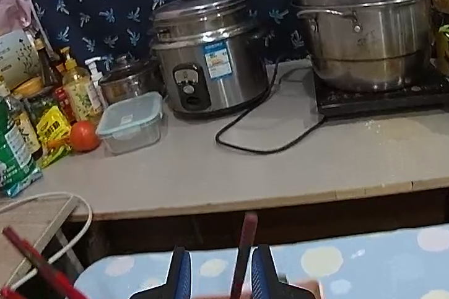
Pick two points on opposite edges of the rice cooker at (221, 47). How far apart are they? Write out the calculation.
Actual size ~ 23.6 cm
Edges: (160, 66), (262, 36)
Size in the image = sqrt((262 - 160)**2 + (66 - 36)**2) = 106 px
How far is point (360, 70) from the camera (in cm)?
66.1
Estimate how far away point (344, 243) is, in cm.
48.0
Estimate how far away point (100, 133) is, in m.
0.792
